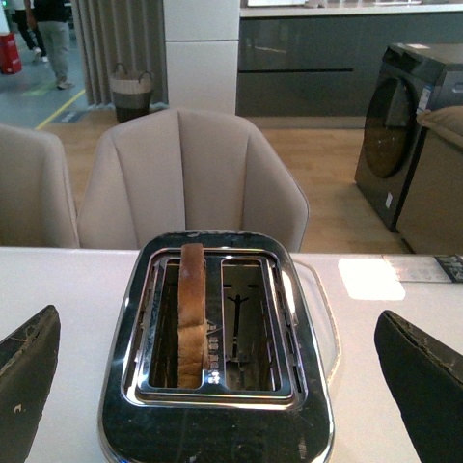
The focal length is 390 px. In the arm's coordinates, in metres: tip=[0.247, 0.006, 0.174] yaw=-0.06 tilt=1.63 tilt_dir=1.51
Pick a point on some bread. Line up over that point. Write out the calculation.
Bread: at (192, 313)
Spot straight below the gripper: below the image
Gap right in the image ≈ -0.006 m
Gap up in the image ≈ 0.145 m
Image right, in the arm's axes = (cos(yaw), sin(yaw)) = (cos(-0.06), sin(-0.06)) = (0.998, -0.060)
Image up, in the arm's axes = (-sin(yaw), cos(yaw)) = (0.060, 0.998)
Move = gap right × image right + gap up × image up = -0.006 × (0.998, -0.060) + 0.145 × (0.060, 0.998) = (0.003, 0.145) m
Goal = tip + move = (0.247, 0.006) + (0.003, 0.145) = (0.250, 0.151) m
Distance to move = √(0.003² + 0.145²) = 0.145 m
Already lined up (within 0.02 m)? 0.145 ≥ 0.02, so no
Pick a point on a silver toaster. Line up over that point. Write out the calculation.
Silver toaster: at (214, 381)
Spot straight below the gripper: below the image
Gap right in the image ≈ 0.008 m
Gap up in the image ≈ 0.105 m
Image right, in the arm's axes = (cos(yaw), sin(yaw)) = (cos(-0.06), sin(-0.06)) = (0.998, -0.060)
Image up, in the arm's axes = (-sin(yaw), cos(yaw)) = (0.060, 0.998)
Move = gap right × image right + gap up × image up = 0.008 × (0.998, -0.060) + 0.105 × (0.060, 0.998) = (0.014, 0.104) m
Goal = tip + move = (0.247, 0.006) + (0.014, 0.104) = (0.261, 0.110) m
Distance to move = √(0.014² + 0.104²) = 0.105 m
Already lined up (within 0.02 m)? 0.105 ≥ 0.02, so no
